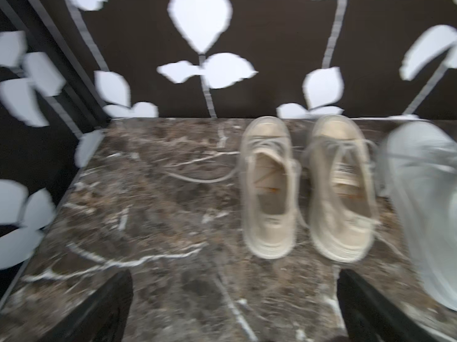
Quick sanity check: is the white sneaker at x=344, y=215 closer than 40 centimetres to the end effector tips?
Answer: Yes
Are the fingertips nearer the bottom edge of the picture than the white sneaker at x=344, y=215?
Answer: Yes
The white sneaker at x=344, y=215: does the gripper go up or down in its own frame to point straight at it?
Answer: Down
